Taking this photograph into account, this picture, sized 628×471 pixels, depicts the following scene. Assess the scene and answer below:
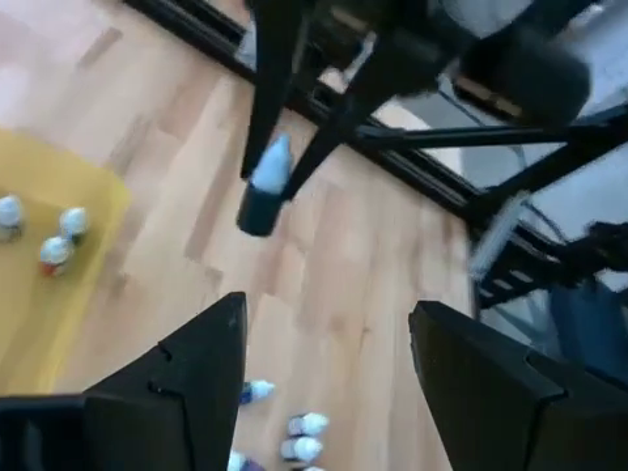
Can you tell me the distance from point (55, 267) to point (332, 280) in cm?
28.4

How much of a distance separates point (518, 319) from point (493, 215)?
1.59 m

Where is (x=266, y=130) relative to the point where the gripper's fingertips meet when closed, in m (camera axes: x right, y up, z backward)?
(-0.026, 0.065, -0.071)

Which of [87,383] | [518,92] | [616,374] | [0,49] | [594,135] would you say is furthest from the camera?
[616,374]

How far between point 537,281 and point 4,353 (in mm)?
809

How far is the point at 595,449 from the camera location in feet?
0.17

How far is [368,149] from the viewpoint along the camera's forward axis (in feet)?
2.06

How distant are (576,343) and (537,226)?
3.605ft

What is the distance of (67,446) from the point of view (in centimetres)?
3.5

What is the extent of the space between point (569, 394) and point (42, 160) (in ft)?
1.37

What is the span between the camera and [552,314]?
1836mm

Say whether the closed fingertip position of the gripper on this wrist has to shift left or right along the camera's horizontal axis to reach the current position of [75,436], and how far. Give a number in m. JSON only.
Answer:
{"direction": "left", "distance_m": 0.025}

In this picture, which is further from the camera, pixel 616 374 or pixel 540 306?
pixel 540 306

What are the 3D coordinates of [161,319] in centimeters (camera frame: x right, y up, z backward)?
(-13.3, -7.3, -36.1)

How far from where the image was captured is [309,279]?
47.4cm

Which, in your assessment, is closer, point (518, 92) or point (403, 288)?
point (518, 92)

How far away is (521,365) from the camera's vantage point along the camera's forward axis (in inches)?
2.79

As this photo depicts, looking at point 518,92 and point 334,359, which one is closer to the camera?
point 518,92

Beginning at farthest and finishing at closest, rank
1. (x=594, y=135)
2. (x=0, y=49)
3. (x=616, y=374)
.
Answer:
(x=616, y=374) → (x=594, y=135) → (x=0, y=49)

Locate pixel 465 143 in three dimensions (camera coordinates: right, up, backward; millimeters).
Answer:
(207, 127, -593)

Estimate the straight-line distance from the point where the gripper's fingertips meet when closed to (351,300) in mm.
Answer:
392

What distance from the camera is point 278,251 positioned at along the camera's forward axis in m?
0.47

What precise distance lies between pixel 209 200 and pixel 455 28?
328 mm

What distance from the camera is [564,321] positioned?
1738 millimetres

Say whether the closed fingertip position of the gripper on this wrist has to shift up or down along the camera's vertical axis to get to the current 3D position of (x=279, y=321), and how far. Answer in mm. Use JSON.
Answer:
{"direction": "down", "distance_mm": 67}

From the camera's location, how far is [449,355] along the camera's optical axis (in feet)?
0.28

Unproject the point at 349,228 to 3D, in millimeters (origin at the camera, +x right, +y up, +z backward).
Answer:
(46, 9, -549)
